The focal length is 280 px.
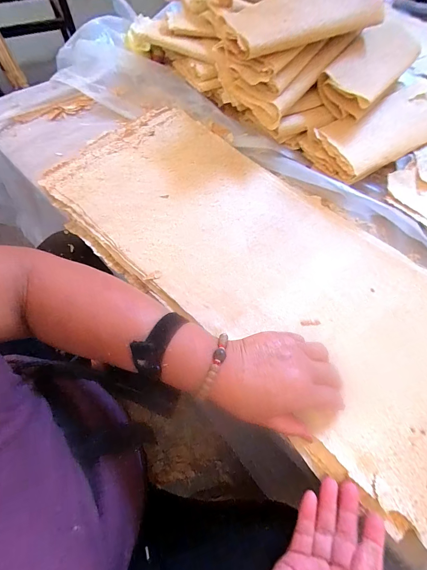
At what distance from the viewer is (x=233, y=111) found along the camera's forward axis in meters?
0.553

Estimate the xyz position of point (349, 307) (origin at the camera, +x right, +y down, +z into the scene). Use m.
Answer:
(0.187, 0.032, 0.382)

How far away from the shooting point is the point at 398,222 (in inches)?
16.93

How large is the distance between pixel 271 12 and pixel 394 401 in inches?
22.60

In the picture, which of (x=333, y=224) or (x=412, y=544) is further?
(x=333, y=224)

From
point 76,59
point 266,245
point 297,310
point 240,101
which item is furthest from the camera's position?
point 76,59

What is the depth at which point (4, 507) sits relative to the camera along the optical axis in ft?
0.597

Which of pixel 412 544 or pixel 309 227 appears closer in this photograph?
pixel 412 544

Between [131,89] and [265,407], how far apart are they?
2.024 feet

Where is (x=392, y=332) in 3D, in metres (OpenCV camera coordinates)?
(0.238, 0.063, 0.366)

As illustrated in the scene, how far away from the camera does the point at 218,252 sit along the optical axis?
41.6cm

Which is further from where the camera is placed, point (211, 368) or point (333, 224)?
point (333, 224)

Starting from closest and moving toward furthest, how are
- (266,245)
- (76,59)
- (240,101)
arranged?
(266,245), (240,101), (76,59)

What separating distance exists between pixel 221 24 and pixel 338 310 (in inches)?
18.01

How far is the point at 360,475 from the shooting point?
288 mm

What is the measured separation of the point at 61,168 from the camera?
1.540 feet

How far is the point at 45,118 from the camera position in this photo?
0.549m

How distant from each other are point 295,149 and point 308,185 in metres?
0.075

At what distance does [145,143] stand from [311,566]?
23.88 inches

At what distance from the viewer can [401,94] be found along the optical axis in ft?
1.690

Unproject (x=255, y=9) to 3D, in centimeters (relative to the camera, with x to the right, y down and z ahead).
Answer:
(6.3, -40.7, 42.9)

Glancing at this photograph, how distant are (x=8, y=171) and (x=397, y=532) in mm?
805

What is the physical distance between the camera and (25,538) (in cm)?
18.1
